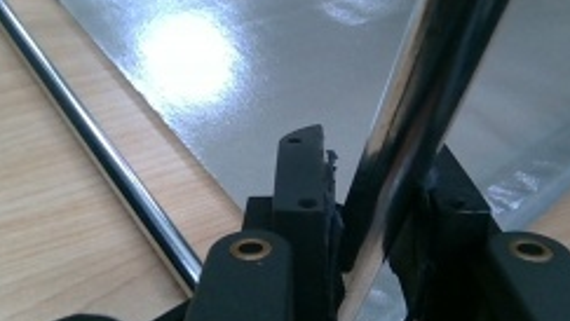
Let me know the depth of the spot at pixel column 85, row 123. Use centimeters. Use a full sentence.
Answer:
The range from the camera to the spot at pixel column 85, row 123 is 20.7 cm.
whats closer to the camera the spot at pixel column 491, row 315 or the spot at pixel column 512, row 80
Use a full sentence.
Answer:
Between the spot at pixel column 491, row 315 and the spot at pixel column 512, row 80, the one more in the foreground is the spot at pixel column 491, row 315.
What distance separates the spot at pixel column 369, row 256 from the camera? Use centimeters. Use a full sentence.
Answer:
The z-distance from the camera to the spot at pixel column 369, row 256 is 9.1 cm.
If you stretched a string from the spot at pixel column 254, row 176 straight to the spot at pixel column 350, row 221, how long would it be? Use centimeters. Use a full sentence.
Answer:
The distance from the spot at pixel column 254, row 176 to the spot at pixel column 350, row 221 is 11.4 cm.
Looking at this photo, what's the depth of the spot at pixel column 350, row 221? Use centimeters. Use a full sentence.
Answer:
The z-distance from the camera to the spot at pixel column 350, row 221 is 9.0 cm.
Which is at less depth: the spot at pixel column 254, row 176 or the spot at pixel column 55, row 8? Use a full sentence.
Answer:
Depth-wise, of the spot at pixel column 254, row 176 and the spot at pixel column 55, row 8, the nearer is the spot at pixel column 254, row 176.
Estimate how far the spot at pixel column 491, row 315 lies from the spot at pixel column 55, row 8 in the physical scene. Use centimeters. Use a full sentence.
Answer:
The distance separating the spot at pixel column 55, row 8 and the spot at pixel column 491, row 315 is roughly 26.4 cm.
